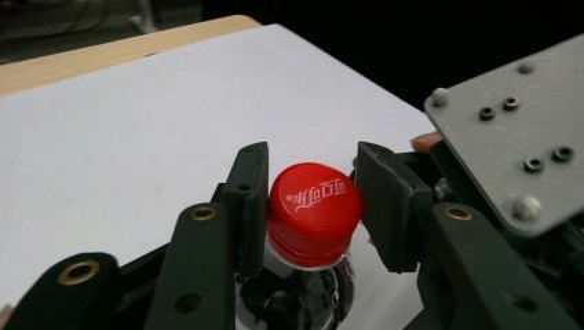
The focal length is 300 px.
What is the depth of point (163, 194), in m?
0.296
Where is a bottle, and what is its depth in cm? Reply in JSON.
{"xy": [296, 297], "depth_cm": 12.1}
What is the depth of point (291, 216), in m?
0.092
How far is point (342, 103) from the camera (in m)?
0.457
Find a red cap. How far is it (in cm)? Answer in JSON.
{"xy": [314, 208], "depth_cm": 9.5}
